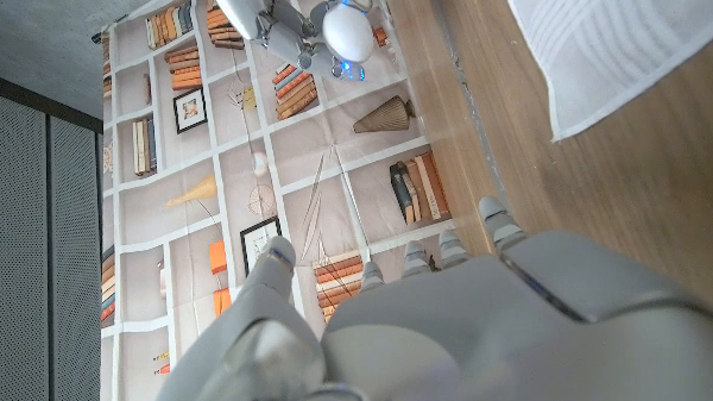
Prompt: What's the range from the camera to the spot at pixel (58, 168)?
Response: 1202 mm.

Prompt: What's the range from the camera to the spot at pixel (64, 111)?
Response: 1282 mm.

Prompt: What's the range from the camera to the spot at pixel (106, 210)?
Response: 699 mm.

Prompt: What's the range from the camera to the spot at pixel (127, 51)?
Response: 822 mm.

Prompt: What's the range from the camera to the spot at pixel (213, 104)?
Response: 699 mm.

